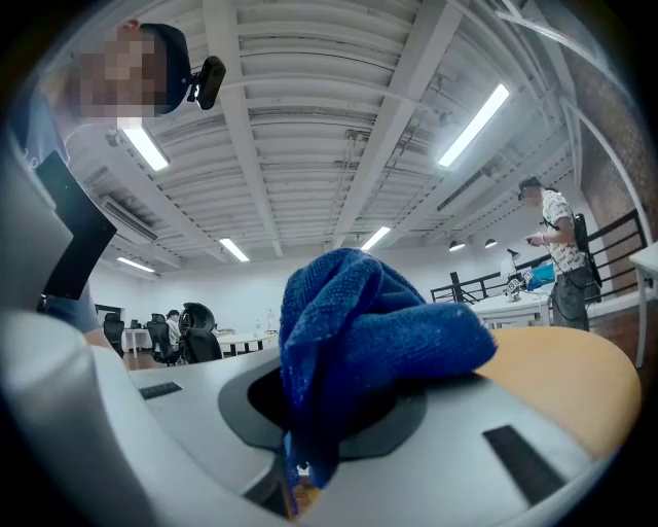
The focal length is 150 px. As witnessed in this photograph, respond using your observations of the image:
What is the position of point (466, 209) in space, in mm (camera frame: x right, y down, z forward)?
(3411, -1294, 2991)

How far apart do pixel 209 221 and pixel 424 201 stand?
14.455 ft

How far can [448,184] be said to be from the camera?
7.362ft

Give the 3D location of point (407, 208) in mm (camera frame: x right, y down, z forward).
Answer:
(1822, -1225, 3244)

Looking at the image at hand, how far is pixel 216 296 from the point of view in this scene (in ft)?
11.214

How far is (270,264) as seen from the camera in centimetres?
383.9

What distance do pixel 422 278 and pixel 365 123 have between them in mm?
4086

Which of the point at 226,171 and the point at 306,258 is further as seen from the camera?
the point at 306,258

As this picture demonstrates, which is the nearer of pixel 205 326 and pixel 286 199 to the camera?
pixel 205 326

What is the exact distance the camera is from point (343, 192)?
2.543m

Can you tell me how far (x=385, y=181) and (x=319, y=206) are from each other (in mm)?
1250

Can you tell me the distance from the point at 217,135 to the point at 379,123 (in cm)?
179.1

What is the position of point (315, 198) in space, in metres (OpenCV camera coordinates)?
(-0.228, -1.101, 2.572)

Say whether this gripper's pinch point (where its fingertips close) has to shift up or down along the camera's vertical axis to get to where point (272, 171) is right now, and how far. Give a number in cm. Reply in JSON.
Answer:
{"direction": "up", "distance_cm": 128.5}

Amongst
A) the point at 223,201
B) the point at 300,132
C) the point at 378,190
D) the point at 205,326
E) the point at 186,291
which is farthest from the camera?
the point at 186,291

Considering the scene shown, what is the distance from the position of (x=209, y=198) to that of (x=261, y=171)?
1.053m

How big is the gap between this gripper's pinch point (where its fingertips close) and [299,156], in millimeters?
2178

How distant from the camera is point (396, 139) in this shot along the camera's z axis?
1358 millimetres

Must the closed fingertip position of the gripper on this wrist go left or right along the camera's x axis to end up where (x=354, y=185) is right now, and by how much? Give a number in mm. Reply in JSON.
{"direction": "right", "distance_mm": 412}

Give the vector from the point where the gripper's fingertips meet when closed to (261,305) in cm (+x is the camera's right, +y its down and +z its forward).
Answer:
(-160.4, 99.8, 341.6)

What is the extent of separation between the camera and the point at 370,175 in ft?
6.135

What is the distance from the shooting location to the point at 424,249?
4.354 metres

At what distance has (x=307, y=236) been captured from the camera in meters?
3.802

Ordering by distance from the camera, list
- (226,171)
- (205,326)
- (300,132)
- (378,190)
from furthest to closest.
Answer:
1. (378,190)
2. (226,171)
3. (300,132)
4. (205,326)

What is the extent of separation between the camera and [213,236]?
3.055 meters

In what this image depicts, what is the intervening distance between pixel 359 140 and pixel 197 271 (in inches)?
185.21

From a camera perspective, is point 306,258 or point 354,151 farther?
point 306,258
